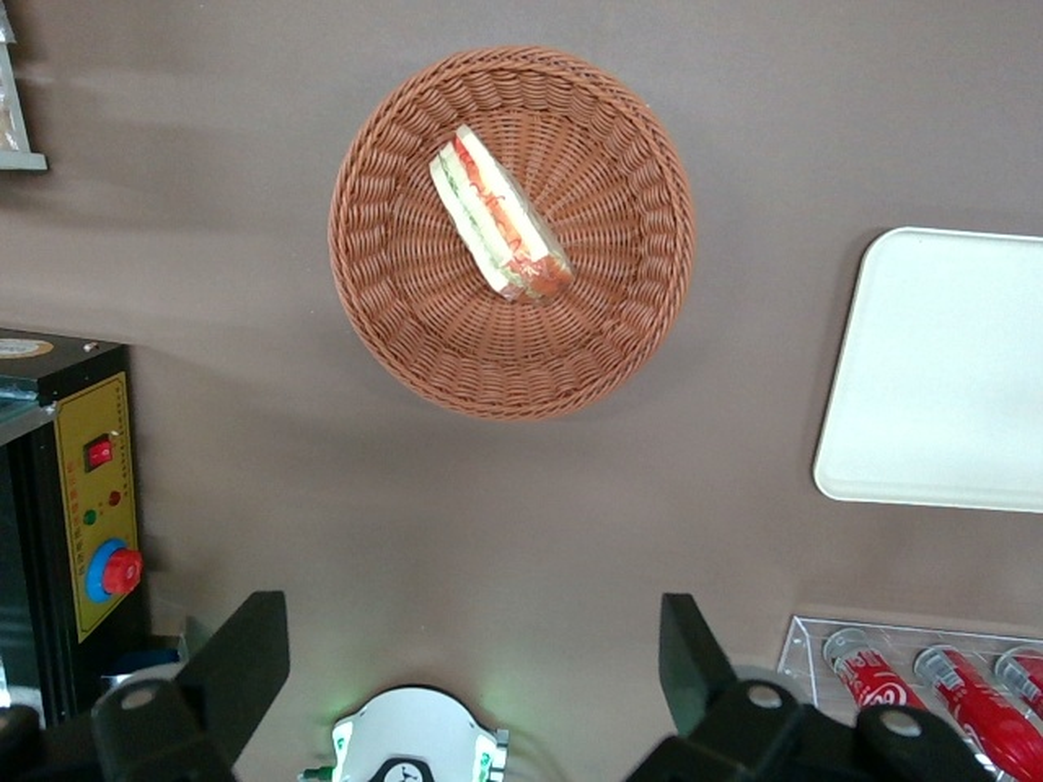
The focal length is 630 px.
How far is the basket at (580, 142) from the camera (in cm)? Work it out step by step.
Real size ≈ 28.8 cm
Opposite edges: (511, 48), (511, 417)
Size in pixels = 417 - 48 = 369 px
Depth = focal length × real size / size in pixels = 630 × 28.8 / 369 = 49.2 cm
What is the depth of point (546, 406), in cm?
55.1
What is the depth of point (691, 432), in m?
0.617
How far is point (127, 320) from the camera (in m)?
0.581
